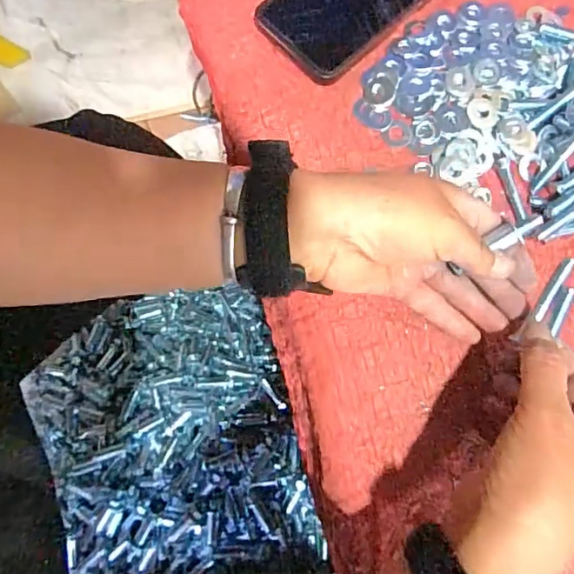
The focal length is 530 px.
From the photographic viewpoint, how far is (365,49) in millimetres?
362

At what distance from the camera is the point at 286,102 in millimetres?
362

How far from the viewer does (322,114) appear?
36.1 cm

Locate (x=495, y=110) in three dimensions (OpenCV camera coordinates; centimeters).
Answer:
(14.9, -12.6, 35.2)

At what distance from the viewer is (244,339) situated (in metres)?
0.737

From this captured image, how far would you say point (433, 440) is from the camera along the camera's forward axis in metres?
0.338

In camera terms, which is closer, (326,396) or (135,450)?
(326,396)

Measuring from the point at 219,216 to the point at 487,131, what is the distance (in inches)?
8.37

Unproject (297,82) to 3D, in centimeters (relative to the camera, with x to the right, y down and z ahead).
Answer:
(0.7, -14.7, 36.2)

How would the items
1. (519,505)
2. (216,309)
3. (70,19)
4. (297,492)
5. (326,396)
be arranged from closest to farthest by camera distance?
1. (519,505)
2. (326,396)
3. (297,492)
4. (216,309)
5. (70,19)

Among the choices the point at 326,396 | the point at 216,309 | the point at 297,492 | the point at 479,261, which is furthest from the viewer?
the point at 216,309

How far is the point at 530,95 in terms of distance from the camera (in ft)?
1.154

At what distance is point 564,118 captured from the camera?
13.42 inches

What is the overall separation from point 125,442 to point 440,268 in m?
0.522

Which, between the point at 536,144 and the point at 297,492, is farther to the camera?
the point at 297,492

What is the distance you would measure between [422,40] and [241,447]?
51.1cm

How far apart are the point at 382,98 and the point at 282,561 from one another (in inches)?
22.71

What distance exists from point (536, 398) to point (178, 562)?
560 millimetres

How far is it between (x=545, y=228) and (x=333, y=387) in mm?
172

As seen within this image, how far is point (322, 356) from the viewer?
34.3cm

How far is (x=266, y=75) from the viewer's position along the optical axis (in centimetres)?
36.6

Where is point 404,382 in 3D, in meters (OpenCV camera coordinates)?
(0.075, 0.058, 0.336)

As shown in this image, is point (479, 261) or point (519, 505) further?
point (479, 261)
